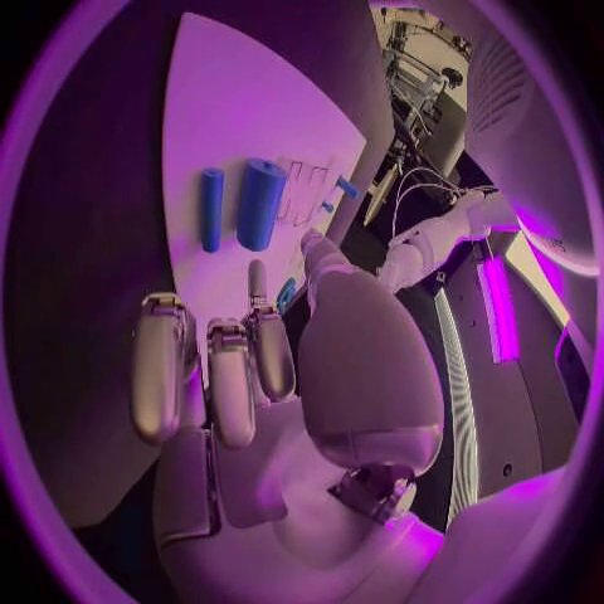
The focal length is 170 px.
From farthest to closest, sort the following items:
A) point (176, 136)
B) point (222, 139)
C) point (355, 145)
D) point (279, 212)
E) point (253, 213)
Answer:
point (355, 145) → point (279, 212) → point (253, 213) → point (222, 139) → point (176, 136)

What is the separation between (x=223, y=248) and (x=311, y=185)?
118mm

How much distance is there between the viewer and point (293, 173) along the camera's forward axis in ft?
0.493

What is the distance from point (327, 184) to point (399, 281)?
24.7cm

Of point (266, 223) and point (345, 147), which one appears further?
point (345, 147)

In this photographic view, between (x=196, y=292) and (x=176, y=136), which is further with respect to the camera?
(x=196, y=292)

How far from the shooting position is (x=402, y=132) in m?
0.507

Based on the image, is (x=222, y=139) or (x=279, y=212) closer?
(x=222, y=139)

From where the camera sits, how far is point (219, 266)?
15.7 centimetres

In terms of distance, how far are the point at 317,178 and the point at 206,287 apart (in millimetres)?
161

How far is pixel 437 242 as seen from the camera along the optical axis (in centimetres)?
34.3

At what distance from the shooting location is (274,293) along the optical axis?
345 mm

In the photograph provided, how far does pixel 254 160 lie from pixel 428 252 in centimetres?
43.0

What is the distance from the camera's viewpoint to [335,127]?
0.173m

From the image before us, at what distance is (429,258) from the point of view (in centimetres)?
34.5

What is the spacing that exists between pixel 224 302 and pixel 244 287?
3.4 cm

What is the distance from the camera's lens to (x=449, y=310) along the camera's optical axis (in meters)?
2.103

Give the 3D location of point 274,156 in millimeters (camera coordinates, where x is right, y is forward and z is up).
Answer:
(-21, 132, 106)

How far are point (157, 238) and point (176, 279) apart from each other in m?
0.035

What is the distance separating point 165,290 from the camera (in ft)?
0.357

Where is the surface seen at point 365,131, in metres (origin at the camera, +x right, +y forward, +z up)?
(0.136, 0.257, 0.273)

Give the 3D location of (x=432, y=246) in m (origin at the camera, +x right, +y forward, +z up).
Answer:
(0.344, 0.343, 0.114)

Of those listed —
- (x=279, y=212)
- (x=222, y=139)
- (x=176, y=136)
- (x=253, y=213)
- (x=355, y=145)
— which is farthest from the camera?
(x=355, y=145)
